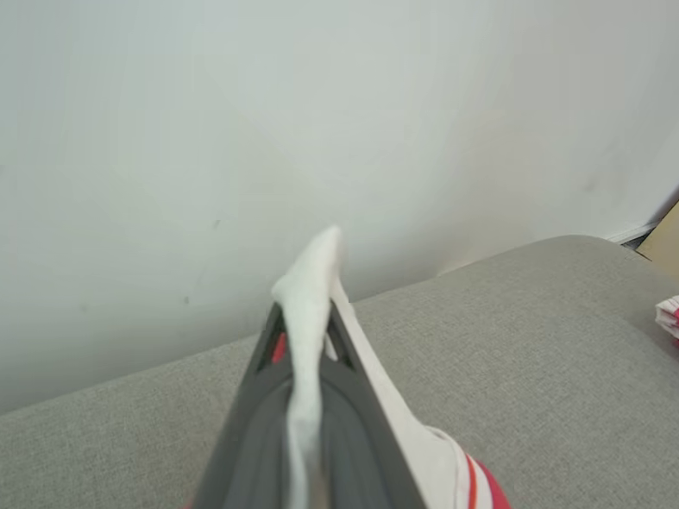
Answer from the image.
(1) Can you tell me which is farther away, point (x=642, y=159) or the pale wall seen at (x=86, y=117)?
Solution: I'd go with point (x=642, y=159).
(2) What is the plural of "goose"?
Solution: Geese
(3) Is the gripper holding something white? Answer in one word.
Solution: Yes
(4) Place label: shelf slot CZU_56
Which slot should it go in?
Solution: CZU_56
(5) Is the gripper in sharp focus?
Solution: No, the gripper looks blurry up close.
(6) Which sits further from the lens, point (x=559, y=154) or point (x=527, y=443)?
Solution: The farther one is point (x=559, y=154).
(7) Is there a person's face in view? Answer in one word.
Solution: No
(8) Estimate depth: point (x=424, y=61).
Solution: It's roughly 0.358 m from the lens.
